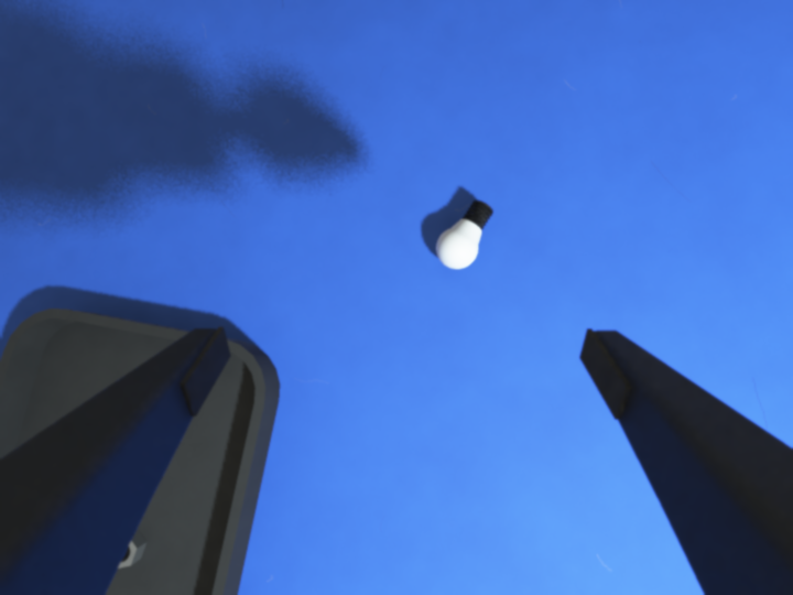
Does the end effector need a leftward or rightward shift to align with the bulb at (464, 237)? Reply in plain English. Aligning the TCP with the bulb at (464, 237) requires a shift to the right.
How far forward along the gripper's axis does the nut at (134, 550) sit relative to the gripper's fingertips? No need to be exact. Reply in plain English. Depth-wise, along the approach, the nut at (134, 550) lies in front of the fingers by 4 cm.
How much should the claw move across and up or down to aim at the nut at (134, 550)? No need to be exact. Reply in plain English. The alignment correction needed for the nut at (134, 550) in the gripper's frame is 15 cm left and 17 cm down.
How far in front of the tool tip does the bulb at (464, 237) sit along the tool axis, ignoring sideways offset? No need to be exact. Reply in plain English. The approach-axis offset between the TCP and the bulb at (464, 237) is 12 cm.
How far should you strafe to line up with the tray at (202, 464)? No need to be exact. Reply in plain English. The lateral offset of the tray at (202, 464) from the gripper fingertips is 12 cm left.
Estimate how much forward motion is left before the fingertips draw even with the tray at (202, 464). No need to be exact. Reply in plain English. The tray at (202, 464) lies ahead of the gripper tips, along the gripper axis, by 7 cm.
